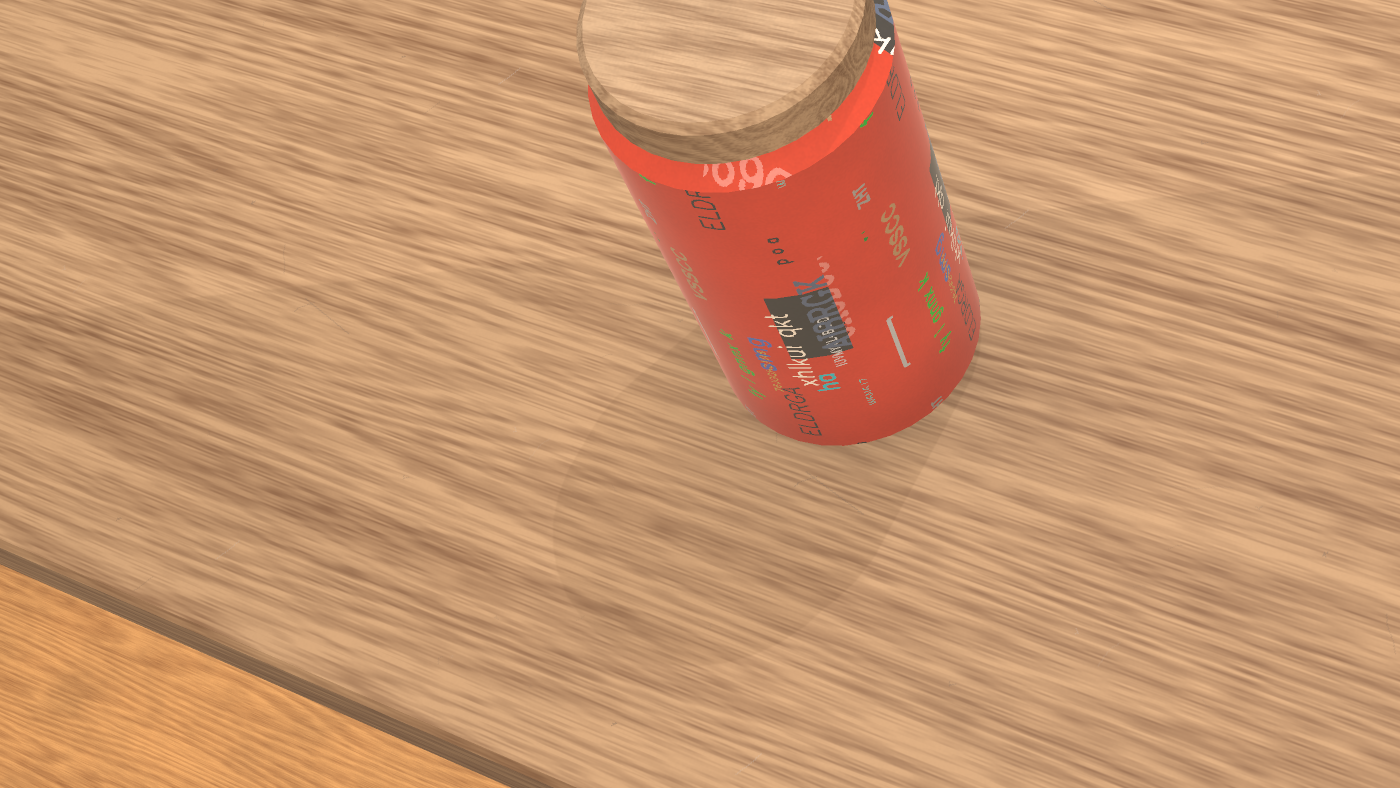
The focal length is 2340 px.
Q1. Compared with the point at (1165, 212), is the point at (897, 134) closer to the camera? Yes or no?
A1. yes

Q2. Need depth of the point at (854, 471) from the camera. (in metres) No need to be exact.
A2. 0.62

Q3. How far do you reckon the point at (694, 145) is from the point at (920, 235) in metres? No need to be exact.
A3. 0.08

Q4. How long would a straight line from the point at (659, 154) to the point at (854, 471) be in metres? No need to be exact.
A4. 0.14

